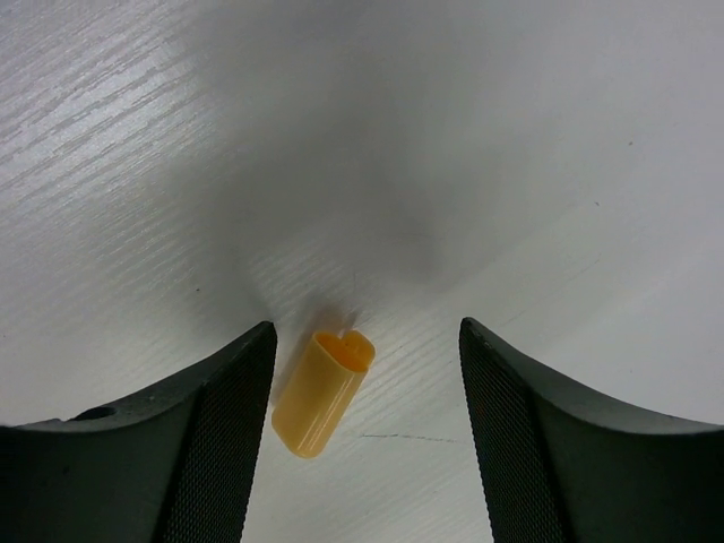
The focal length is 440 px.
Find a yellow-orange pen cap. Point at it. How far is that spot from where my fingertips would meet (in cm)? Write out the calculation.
Where the fingertips would meet: pixel (363, 329), depth ≈ 14.9 cm
Yellow-orange pen cap: pixel (330, 372), depth ≈ 14.4 cm
Ahead = object depth − fingertip depth = 14.4 − 14.9 = -0.5 cm
Right of the fingertips ≈ -1.0 cm
Down from the fingertips ≈ 1.3 cm
Straight-line distance = √(ahead² + right² + down²) = √((-0.5)² + (-1.0)² + 1.3²) = 1.7 cm
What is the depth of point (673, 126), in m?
0.163
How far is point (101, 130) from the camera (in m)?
0.116
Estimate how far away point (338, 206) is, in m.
0.141
